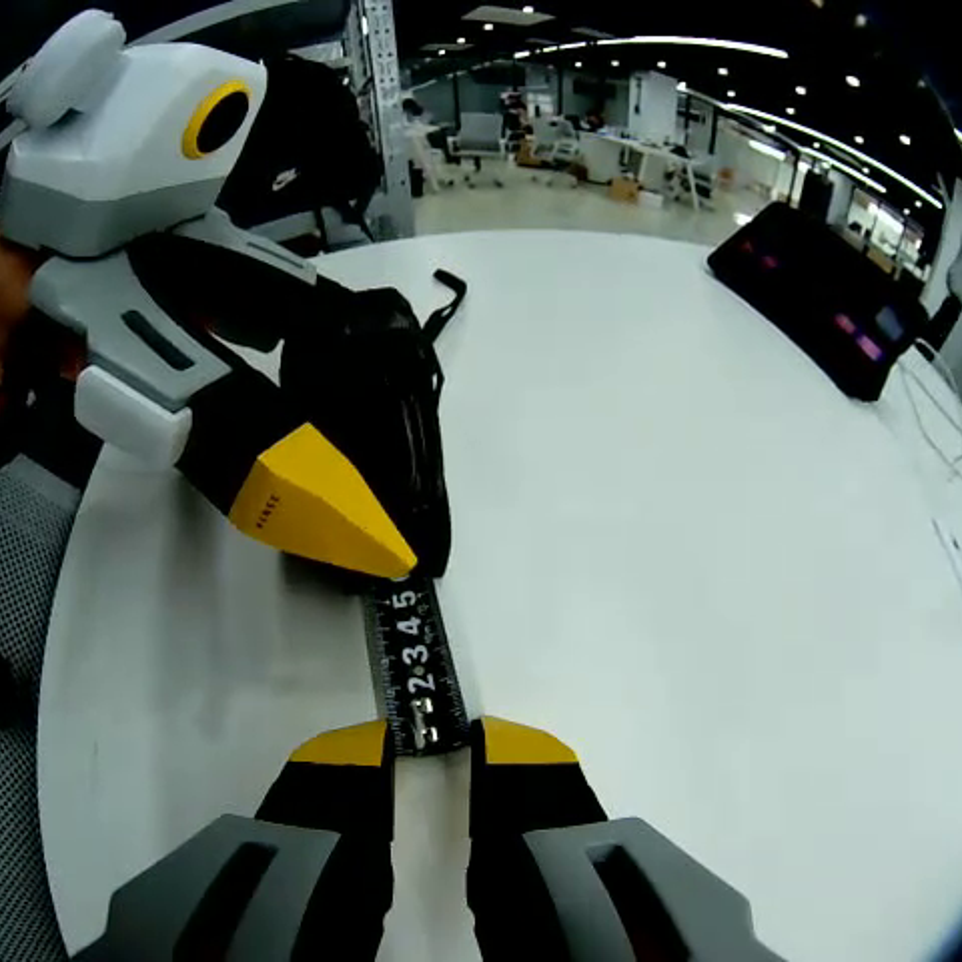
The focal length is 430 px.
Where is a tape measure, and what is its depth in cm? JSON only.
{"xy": [413, 670], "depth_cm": 11.6}
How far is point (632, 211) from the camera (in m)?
2.411
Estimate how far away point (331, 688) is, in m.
0.140
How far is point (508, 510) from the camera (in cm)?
17.8
